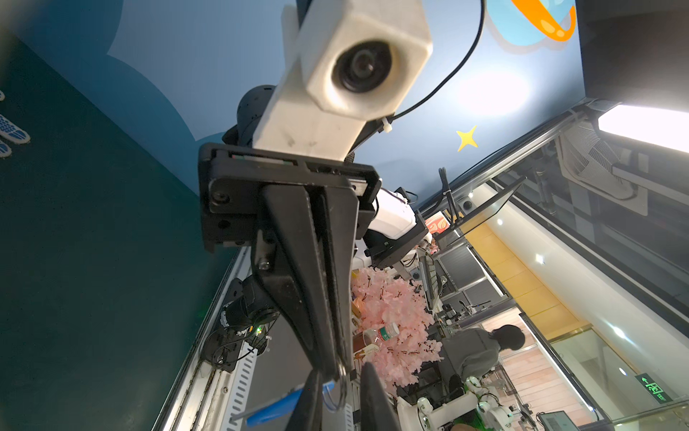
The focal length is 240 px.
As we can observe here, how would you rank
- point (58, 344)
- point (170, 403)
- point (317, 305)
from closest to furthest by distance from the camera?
point (317, 305)
point (58, 344)
point (170, 403)

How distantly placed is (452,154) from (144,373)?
805 mm

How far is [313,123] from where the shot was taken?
0.117 m

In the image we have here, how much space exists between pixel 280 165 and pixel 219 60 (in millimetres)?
582

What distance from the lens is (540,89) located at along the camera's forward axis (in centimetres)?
60.5

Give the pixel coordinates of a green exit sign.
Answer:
(654, 390)

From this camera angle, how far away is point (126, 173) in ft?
1.641

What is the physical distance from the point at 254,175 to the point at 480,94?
703mm

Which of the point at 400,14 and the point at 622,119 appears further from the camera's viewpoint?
the point at 622,119

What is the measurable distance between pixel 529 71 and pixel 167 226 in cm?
89.9

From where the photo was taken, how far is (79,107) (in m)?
0.488

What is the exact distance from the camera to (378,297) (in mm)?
1052

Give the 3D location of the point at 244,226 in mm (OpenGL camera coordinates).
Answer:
(-49, 6, -126)

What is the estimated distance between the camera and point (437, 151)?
0.678 m

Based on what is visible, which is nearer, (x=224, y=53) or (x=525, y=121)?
(x=224, y=53)

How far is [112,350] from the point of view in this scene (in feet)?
1.127

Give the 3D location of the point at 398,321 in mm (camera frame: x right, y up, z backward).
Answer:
(239, -307, -975)

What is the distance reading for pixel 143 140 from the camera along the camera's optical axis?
572 millimetres
